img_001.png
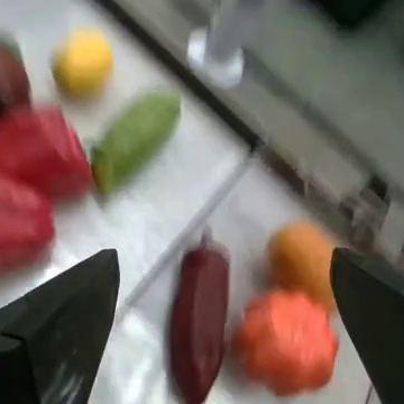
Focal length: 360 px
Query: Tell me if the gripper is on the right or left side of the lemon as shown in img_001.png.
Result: Right
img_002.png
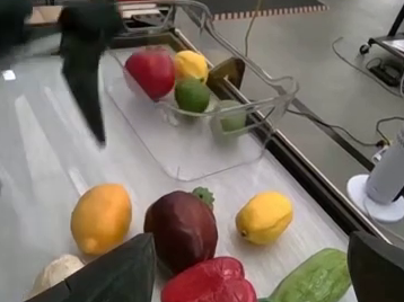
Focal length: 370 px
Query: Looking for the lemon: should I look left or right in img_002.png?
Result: Right
